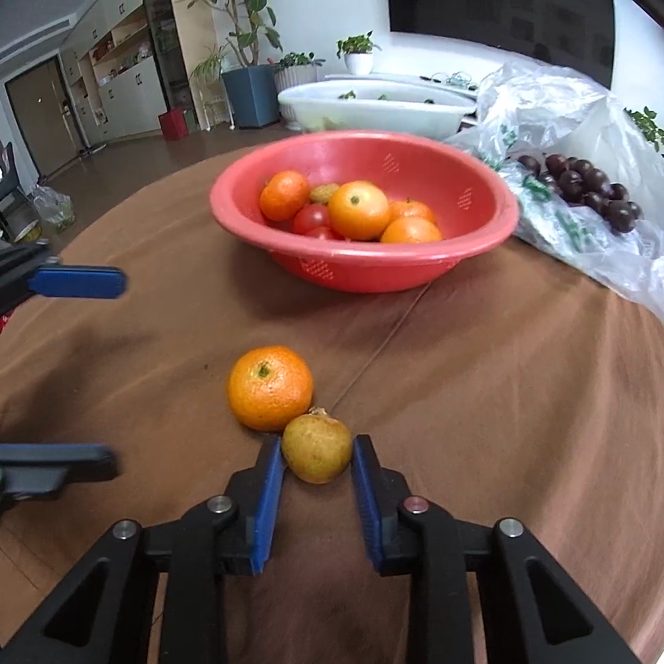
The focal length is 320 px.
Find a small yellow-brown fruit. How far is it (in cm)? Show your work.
Position in the image: (318, 447)
Endpoints: (290, 421), (342, 472)
Apparent span = √((342 − 290)² + (472 − 421)²) = 73 px
True span ≈ 2.8 cm
Depth = focal length × true span / apparent span = 320 × 2.8 / 73 = 12.3 cm
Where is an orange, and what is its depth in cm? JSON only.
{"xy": [269, 387], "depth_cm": 13.1}
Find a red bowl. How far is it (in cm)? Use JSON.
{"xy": [367, 262], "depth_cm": 12.9}
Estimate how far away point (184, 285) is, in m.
0.21
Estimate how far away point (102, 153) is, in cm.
270.2
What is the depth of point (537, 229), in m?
0.17
